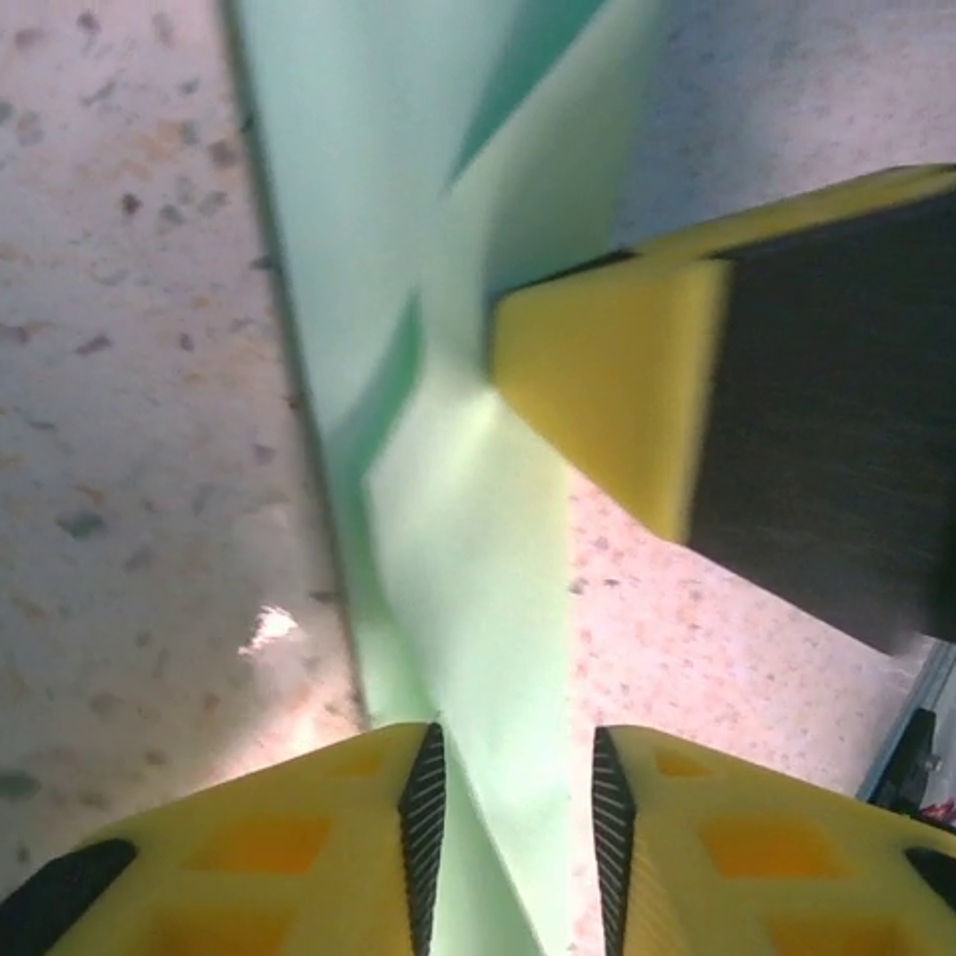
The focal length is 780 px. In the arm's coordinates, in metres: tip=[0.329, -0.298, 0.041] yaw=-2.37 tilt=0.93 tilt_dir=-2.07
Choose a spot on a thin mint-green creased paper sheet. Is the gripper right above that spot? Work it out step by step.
Thin mint-green creased paper sheet: pixel (449, 138)
Where the gripper would land: (364, 689)
Error right in the picture: about 0.017 m
Error up in the picture: about 0.075 m
Picture right, in the arm's axes = (cos(yaw), sin(yaw)) = (cos(-2.37), sin(-2.37)) = (-0.717, -0.697)
Picture up, in the arm's axes = (-sin(yaw), cos(yaw)) = (0.697, -0.717)
Move = error right * picture right + error up * picture up = 0.017 * (-0.717, -0.697) + 0.075 * (0.697, -0.717) = (0.040, -0.066) m
Target = tip + move = (0.329, -0.298) + (0.040, -0.066) = (0.369, -0.364) m
Length of the move = sqrt(0.040^2 + (-0.066)^2) = 0.077 m
Lined up (within 0.02 m)? 0.077 >= 0.02, so no
